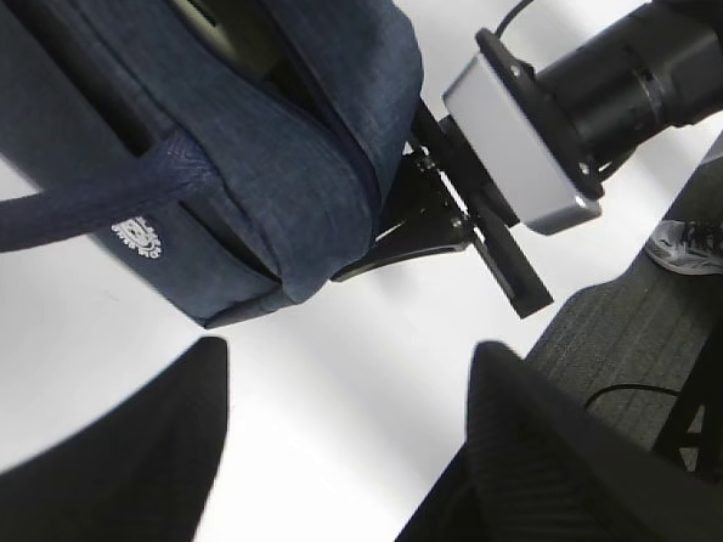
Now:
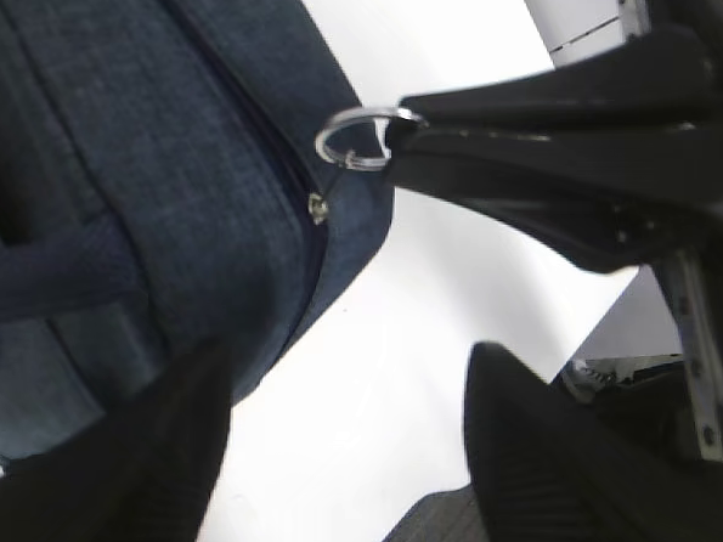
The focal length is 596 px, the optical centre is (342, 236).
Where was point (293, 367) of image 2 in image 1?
hidden
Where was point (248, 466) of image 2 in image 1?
[389, 307]
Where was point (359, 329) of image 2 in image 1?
hidden
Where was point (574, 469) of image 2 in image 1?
on the gripper
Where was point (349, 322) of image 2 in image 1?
hidden
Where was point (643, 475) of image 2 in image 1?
on the gripper
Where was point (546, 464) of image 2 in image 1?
on the gripper
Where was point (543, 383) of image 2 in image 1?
on the gripper
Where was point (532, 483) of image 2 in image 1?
on the gripper
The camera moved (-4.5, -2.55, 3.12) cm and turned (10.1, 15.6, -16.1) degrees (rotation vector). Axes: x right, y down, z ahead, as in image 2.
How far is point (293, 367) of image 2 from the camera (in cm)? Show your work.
In image 1: hidden, so can't triangulate
Depth ≈ 39.0 cm
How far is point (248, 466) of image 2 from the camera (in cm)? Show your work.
In image 1: (389, 307)
Lens distortion: small
Without the rotation = (389, 307) rotated by (-10.1, -15.6, 16.1) degrees = (187, 406)
Parallax in x = 187 - 248 = -61 px
Pixels from centre = 187 - 342 = -155 px
Depth = (focal length * move right - pixels from centre * move ahead) / parallax = (596 * (-4.5) - (-155) * 3.12) / (-61) = (-2682 - (-483.6)) / (-61) = -2198.4 / (-61) = 36.0 cm
